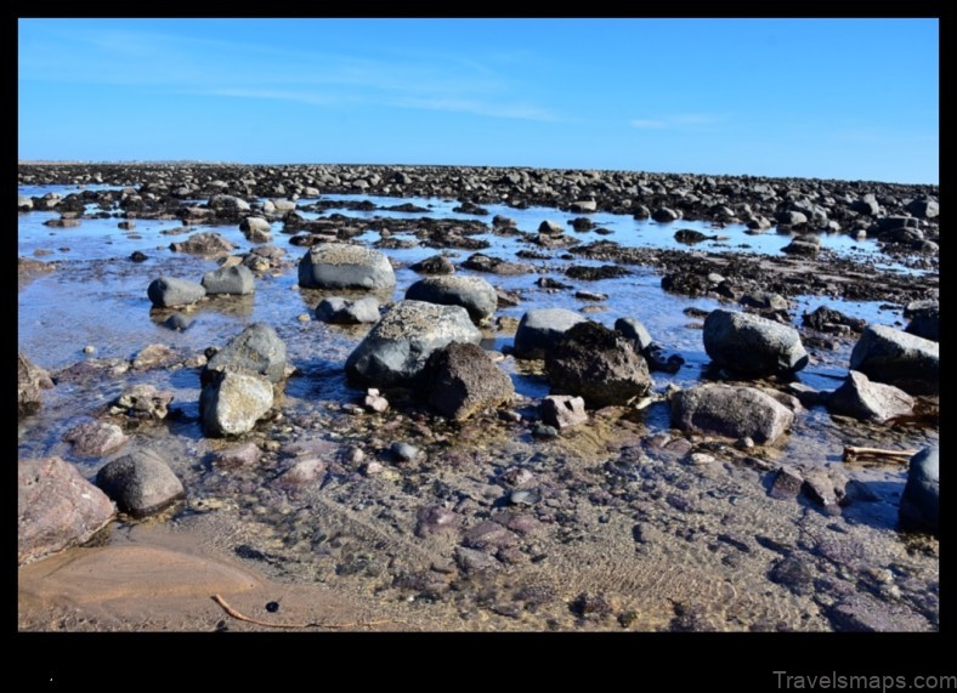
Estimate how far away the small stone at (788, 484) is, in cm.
384.2
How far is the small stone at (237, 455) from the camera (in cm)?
394.3
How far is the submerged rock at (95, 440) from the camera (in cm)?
409.4
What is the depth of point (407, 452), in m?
4.105
